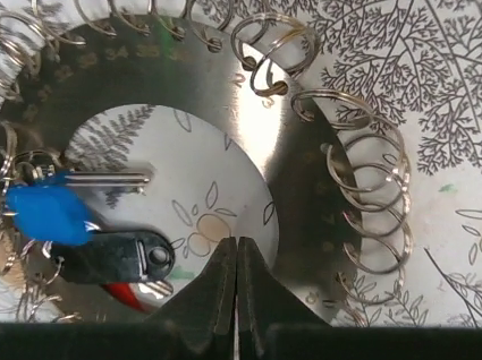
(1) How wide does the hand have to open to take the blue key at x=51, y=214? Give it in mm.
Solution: 28 mm
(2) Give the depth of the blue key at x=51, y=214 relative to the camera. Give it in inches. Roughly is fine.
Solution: 6 in
